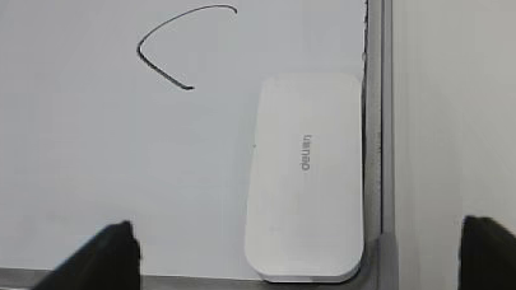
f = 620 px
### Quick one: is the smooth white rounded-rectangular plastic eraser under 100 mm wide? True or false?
True.

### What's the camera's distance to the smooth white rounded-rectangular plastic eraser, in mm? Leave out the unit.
326

